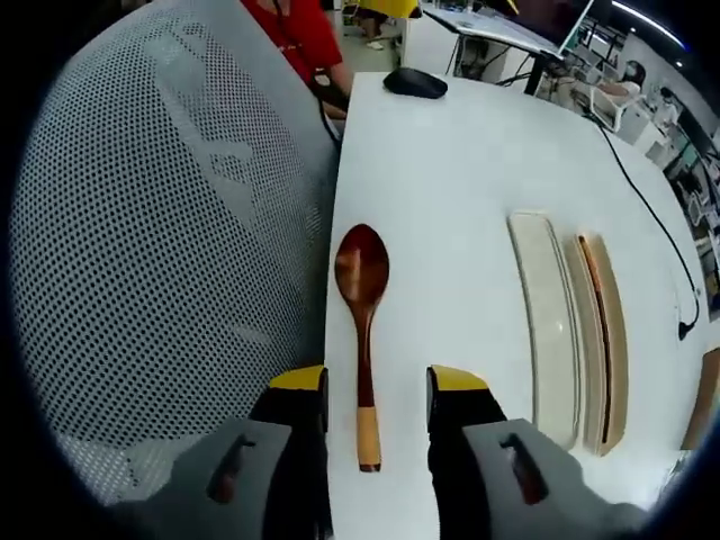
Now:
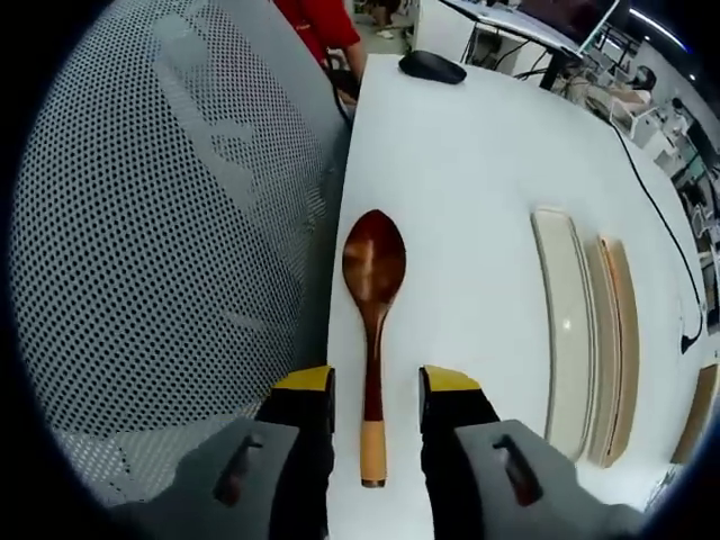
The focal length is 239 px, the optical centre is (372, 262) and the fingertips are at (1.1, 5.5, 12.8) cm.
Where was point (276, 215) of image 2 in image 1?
[275, 229]
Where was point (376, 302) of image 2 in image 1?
[364, 302]
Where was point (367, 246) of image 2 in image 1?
[355, 256]
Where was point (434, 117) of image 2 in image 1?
[417, 133]
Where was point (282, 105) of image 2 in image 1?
[275, 124]
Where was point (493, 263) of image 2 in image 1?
[470, 266]
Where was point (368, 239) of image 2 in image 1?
[356, 249]
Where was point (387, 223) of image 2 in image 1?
[372, 235]
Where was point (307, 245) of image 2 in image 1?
[306, 257]
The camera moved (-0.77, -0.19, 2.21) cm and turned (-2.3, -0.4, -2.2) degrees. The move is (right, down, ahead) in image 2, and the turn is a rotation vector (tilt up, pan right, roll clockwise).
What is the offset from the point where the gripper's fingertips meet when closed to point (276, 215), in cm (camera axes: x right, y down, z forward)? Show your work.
In image 1: (275, 229)
Lens distortion: small
Corrected for the turn = (275, 229) rotated by (2.3, 0.4, 2.2) degrees = (278, 216)
Shift in x = 278 - 276 = 2 px, too small to triangulate
Estimated depth: about 14.3 cm
Right of the camera: about -6.3 cm
Down from the camera: about -3.1 cm
Offset = (right, down, depth) - fingertips = (-6.3, -3.1, 14.3) - (1.1, 5.5, 12.8) = (-7.4, -8.6, 1.5) cm
Between the fingers? no
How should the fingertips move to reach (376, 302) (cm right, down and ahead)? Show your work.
In image 1: (364, 302)
Lens distortion: small
Corrected for the turn = (364, 302) rotated by (2.3, 0.4, 2.2) degrees = (364, 292)
Shift in x = 364 - 376 = -12 px
Pixels from centre = 364 - 372 = -8 px
Depth = (focal length * move right - pixels from centre * move ahead) / shift = (239 * (-0.77) - (-8) * 2.21) / (-12) = (-184.03 - (-17.68)) / (-12) = -166.35 / (-12) = 13.9 cm
Right of the camera = (x - centre x) * depth / focal length = (376 - 372) * 13.9 / 239 = 0.2 cm
Down from the camera = (y - centre y) * depth / focal length = (302 - 262) * 13.9 / 239 = 2.3 cm
Offset = (right, down, depth) - fingertips = (0.2, 2.3, 13.9) - (1.1, 5.5, 12.8) = (-0.9, -3.2, 1.1) cm
Between the fingers? no
